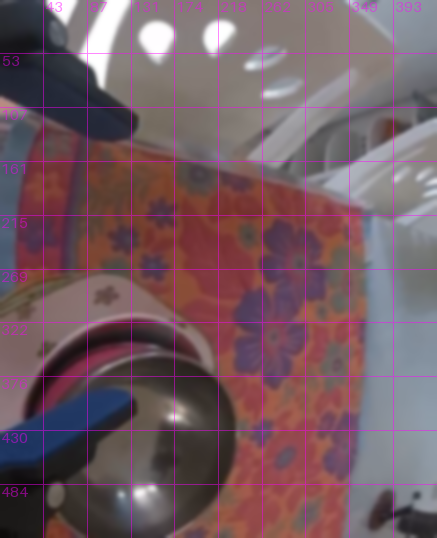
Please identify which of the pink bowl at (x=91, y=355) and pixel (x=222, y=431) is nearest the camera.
The pink bowl at (x=91, y=355)
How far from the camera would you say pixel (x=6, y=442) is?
69 mm
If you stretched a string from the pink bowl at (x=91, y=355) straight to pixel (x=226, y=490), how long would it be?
246 mm
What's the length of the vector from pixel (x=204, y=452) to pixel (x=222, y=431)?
16 mm
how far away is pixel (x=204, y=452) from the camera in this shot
185 mm
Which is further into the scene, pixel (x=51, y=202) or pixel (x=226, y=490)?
Pixel (x=226, y=490)
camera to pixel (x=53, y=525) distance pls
216 mm
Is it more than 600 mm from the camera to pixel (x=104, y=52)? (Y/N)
N
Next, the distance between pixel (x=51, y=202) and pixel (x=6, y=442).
205 mm
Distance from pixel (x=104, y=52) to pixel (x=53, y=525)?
403 mm
